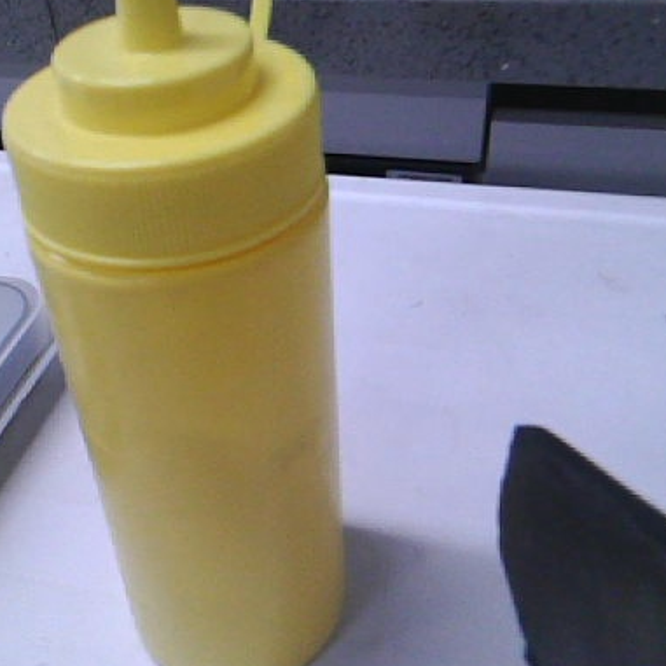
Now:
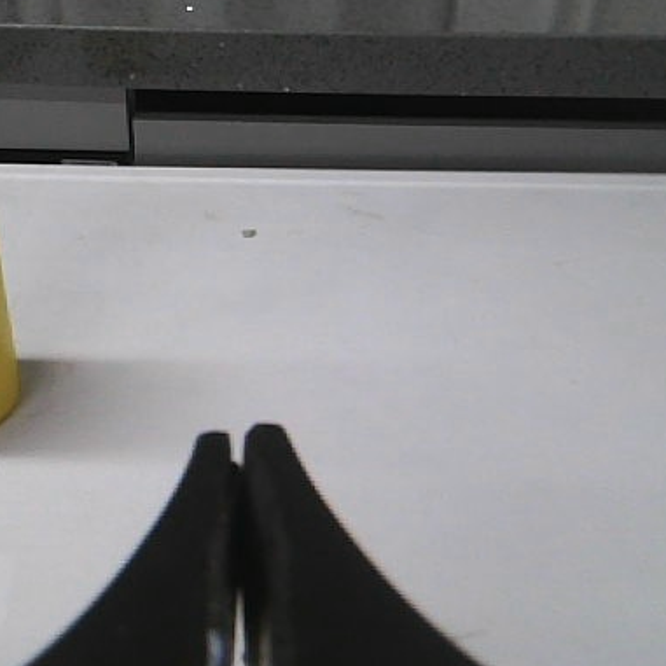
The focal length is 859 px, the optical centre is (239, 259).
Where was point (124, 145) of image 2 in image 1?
[475, 155]
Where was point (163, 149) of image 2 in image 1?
[531, 162]
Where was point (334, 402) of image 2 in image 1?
out of view
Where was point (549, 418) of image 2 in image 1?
out of view
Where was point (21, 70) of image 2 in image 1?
[351, 57]
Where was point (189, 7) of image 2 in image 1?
out of view
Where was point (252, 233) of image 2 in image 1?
out of view
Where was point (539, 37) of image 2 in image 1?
out of view
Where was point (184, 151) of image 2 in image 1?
[562, 166]
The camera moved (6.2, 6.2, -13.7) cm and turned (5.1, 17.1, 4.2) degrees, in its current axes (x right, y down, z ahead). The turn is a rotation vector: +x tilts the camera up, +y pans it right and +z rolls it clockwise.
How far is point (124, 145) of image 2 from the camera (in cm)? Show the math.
Match in image 1: (475, 155)
Lens distortion: small
With the camera's turn undone = (475, 155) rotated by (-5.1, -17.1, -4.2) degrees = (207, 228)
Parallax in x = 207 - 124 = 83 px
Pixels from centre = 207 - 239 = -32 px
Depth = (focal length * move right - pixels from centre * move ahead) / parallax = (859 * 6.2 - (-32) * (-13.7)) / 83 = (5325.8 - 438.4) / 83 = 4887.4 / 83 = 58.9 cm
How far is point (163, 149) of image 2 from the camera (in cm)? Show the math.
Match in image 1: (531, 162)
Lens distortion: small
With the camera's turn undone = (531, 162) rotated by (-5.1, -17.1, -4.2) degrees = (259, 232)
Parallax in x = 259 - 163 = 96 px
Pixels from centre = 259 - 239 = 20 px
Depth = (focal length * move right - pixels from centre * move ahead) / parallax = (859 * 6.2 - 20 * (-13.7)) / 96 = (5325.8 - (-274)) / 96 = 5599.8 / 96 = 58.3 cm
